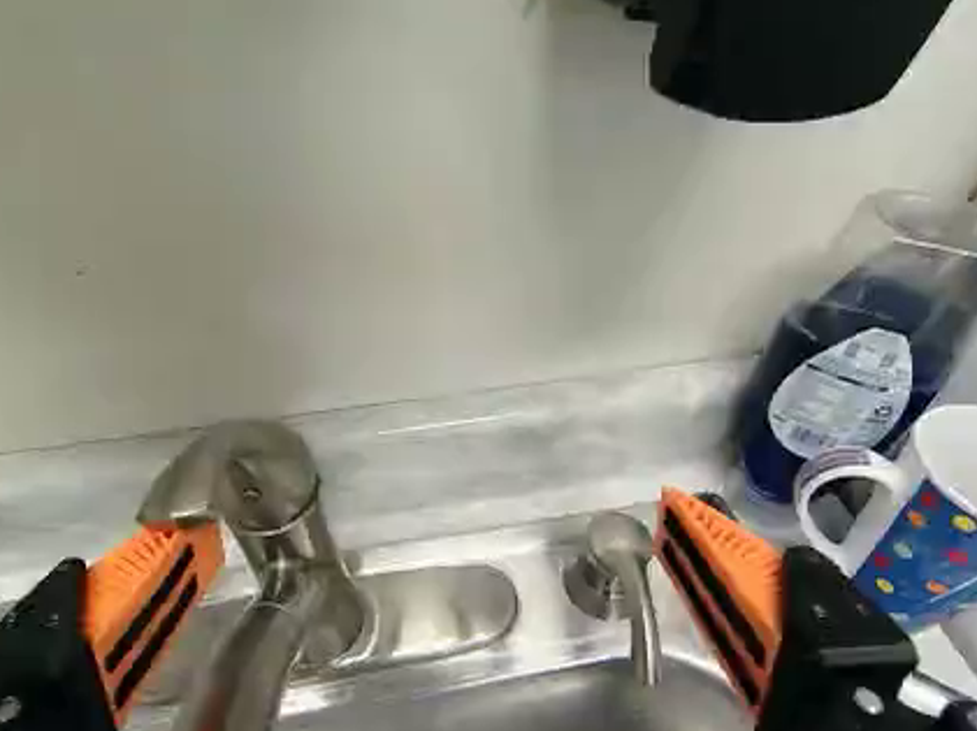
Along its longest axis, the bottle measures 218 millimeters.
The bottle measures 89 millimeters across.
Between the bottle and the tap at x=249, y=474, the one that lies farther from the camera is the bottle.
